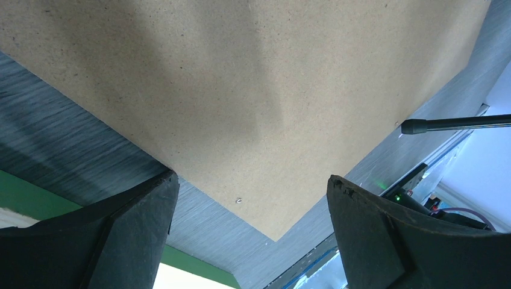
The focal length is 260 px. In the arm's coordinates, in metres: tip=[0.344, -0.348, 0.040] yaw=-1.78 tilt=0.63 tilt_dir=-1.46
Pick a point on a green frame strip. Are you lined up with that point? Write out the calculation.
Green frame strip: at (25, 198)
Going straight down, the gripper lands at: (229, 155)
Offset right in the image ≈ -0.094 m
Offset up in the image ≈ 0.026 m (as if seen from straight overhead; perspective puts the point's pixel below the landing spot)
Image right, in the arm's axes = (cos(yaw), sin(yaw)) = (cos(-1.78), sin(-1.78)) = (-0.208, -0.978)
Image up, in the arm's axes = (-sin(yaw), cos(yaw)) = (0.978, -0.208)
Move = offset right * image right + offset up * image up = -0.094 * (-0.208, -0.978) + 0.026 * (0.978, -0.208) = (0.045, 0.087) m
Goal = tip + move = (0.344, -0.348) + (0.045, 0.087) = (0.389, -0.261) m
Distance to move = sqrt(0.045^2 + 0.087^2) = 0.098 m
Lined up (within 0.02 m)? 0.098 >= 0.02, so no
